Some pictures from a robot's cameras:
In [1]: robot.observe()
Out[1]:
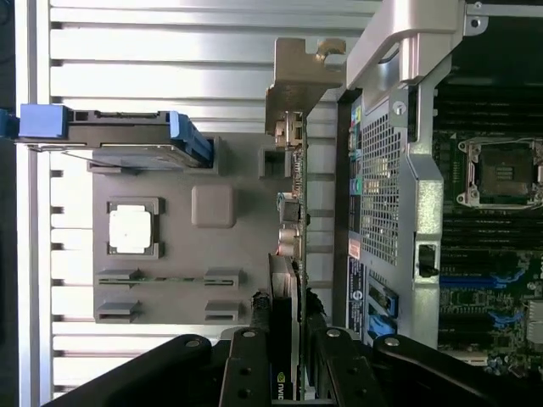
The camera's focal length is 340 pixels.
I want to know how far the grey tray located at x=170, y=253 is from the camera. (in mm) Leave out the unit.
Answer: 360
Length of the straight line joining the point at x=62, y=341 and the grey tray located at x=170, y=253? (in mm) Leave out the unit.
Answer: 159
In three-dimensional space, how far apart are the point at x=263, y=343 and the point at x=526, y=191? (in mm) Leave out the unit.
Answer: 377
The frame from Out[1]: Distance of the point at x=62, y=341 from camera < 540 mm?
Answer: yes
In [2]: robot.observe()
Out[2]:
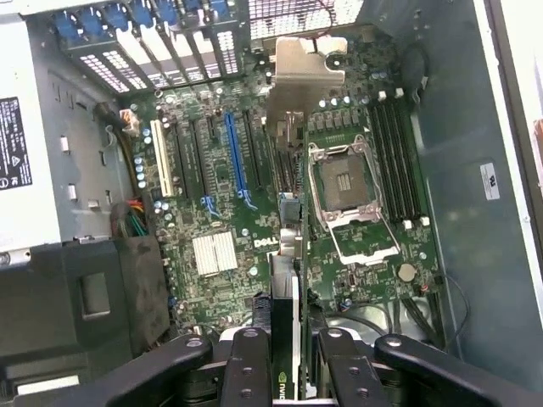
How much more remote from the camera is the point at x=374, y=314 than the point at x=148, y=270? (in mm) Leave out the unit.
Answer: 76
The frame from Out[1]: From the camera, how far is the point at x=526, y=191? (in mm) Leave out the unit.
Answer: 351
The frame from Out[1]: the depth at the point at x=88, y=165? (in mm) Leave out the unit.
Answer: 316
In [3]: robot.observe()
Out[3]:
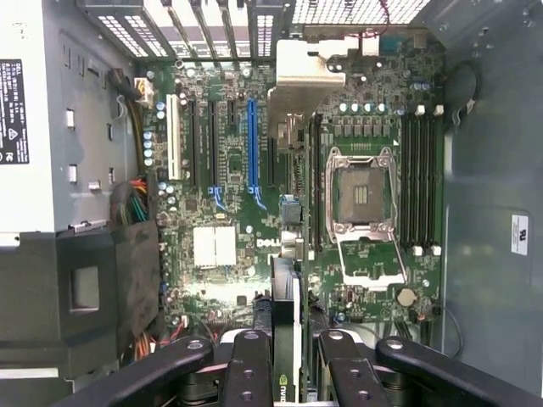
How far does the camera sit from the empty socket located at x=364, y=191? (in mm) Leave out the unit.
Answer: 359
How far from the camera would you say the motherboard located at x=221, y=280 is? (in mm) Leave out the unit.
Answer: 363
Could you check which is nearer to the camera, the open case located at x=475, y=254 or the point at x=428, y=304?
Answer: open case located at x=475, y=254
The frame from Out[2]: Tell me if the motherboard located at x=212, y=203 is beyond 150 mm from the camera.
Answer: yes
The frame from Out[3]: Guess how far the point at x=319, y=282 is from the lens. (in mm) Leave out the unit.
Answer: 366
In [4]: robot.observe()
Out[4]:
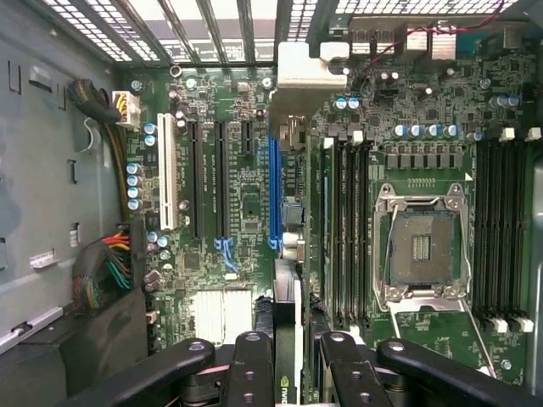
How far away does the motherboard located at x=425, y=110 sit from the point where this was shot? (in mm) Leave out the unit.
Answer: 259
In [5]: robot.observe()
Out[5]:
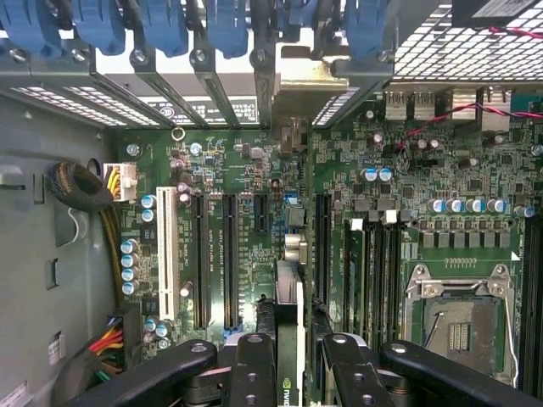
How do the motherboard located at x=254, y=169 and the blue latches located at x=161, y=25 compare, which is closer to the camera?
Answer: blue latches
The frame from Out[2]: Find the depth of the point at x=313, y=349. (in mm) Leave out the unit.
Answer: 113
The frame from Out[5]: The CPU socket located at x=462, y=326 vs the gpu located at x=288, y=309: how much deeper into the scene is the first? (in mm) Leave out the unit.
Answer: 90
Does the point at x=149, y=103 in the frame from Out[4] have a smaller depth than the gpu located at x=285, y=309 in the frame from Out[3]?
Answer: no
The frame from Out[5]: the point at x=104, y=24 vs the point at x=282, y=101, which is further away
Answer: point at x=282, y=101
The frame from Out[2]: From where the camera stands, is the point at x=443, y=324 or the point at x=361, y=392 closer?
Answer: point at x=361, y=392
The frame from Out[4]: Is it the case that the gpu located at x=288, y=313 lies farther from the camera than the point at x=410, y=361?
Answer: yes
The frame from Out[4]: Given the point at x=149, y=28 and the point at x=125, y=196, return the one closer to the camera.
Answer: point at x=149, y=28
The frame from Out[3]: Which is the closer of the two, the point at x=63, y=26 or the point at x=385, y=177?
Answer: point at x=63, y=26
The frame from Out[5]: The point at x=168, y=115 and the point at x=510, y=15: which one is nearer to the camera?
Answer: point at x=510, y=15
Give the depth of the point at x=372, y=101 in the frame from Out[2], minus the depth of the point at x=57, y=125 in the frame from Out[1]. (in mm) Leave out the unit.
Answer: 181
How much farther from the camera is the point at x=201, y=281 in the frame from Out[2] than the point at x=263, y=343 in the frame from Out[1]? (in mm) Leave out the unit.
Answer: 276
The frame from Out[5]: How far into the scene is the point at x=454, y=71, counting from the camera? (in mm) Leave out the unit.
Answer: 170
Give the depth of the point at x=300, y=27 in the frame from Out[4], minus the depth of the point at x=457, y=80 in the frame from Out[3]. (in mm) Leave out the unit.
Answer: -136
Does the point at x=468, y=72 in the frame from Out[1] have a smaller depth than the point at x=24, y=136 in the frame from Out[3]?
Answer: no
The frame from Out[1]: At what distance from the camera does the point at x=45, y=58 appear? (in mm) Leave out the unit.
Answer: 359
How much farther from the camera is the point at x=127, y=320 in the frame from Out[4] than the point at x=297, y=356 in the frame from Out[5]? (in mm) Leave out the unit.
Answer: 79
